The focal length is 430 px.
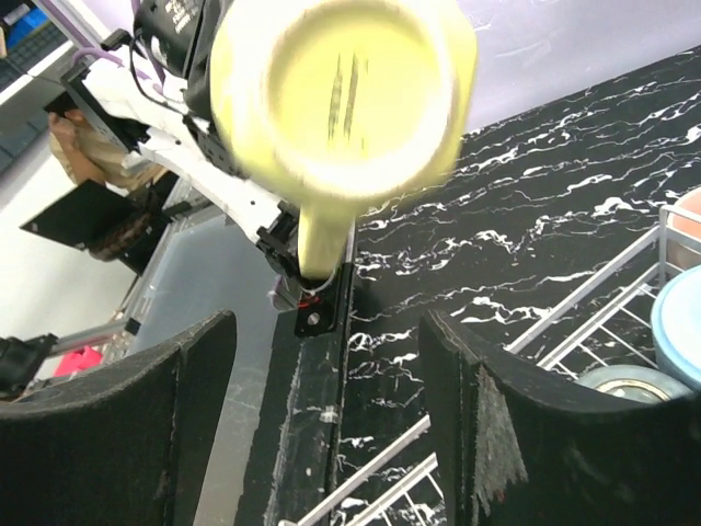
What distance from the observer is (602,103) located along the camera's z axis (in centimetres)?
63.3

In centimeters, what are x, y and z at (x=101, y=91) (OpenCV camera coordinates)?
(-27.6, -19.4, 47.1)

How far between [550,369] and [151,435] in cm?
43.6

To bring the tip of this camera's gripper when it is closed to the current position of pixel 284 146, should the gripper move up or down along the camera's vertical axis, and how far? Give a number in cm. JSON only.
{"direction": "up", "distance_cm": 4.5}

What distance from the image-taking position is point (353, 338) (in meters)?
0.592

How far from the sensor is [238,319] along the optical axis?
2.436 feet

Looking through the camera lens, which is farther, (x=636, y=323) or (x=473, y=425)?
(x=636, y=323)

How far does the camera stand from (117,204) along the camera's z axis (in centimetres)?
145.6

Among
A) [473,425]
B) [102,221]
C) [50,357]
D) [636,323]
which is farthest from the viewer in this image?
[102,221]

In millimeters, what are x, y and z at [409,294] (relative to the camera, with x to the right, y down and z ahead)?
(79, 37, 590)

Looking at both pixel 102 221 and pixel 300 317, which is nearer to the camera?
pixel 300 317

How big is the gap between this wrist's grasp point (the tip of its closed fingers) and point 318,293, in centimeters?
52.7

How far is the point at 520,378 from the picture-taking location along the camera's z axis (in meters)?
0.081

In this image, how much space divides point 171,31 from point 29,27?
2.726 metres

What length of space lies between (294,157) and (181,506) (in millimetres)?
85

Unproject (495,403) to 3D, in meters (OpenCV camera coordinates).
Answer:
(0.025, 0.024, 0.075)

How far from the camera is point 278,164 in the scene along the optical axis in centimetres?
10.5

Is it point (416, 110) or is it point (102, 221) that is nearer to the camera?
point (416, 110)

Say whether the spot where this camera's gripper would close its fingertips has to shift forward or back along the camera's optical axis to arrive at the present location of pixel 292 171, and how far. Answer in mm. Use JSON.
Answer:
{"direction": "back", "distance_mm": 43}

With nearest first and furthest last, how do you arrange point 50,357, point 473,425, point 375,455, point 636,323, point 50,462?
point 50,462 → point 473,425 → point 636,323 → point 375,455 → point 50,357

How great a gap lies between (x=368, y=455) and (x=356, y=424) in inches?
1.60

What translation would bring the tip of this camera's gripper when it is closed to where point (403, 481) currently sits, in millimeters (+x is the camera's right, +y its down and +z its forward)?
(56, 178, 241)

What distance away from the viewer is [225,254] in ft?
2.949

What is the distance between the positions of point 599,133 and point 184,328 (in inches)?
29.86

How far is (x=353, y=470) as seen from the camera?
1.555 feet

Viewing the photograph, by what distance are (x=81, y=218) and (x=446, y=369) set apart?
1629 mm

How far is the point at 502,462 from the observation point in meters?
0.072
